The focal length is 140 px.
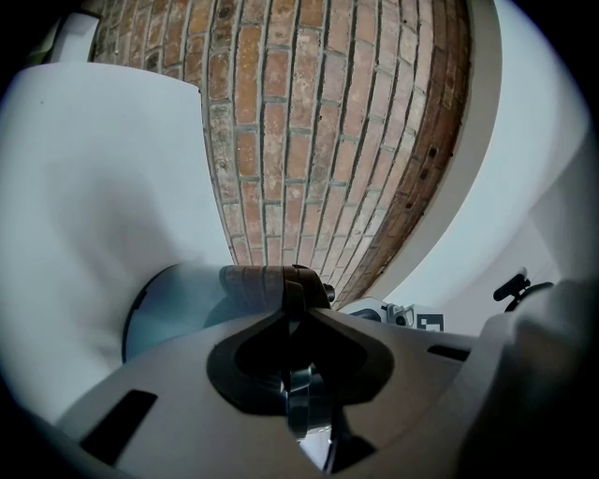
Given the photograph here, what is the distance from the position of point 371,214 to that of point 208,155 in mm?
488

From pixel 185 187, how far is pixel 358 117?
39.1 centimetres

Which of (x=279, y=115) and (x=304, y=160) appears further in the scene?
(x=304, y=160)

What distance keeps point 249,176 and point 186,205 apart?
0.158 metres

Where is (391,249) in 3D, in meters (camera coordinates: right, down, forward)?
(0.420, 0.049, 0.552)

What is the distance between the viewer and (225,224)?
39.9 centimetres

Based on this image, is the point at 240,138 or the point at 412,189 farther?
the point at 412,189

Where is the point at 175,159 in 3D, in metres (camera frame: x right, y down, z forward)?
(-0.202, -0.133, 0.177)

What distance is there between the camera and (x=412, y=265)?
44.2 cm

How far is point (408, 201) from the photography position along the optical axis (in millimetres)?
400

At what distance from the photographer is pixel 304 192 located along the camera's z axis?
0.360 meters

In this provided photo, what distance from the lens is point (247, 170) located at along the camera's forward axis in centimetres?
30.9

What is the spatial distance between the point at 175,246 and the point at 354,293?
0.869 metres

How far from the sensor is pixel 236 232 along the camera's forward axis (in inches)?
16.65

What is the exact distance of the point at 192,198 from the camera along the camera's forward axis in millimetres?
243

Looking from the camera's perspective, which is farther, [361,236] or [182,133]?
[361,236]

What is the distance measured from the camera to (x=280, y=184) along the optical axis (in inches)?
13.42

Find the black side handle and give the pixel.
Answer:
(298, 286)

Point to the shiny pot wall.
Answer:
[178, 304]
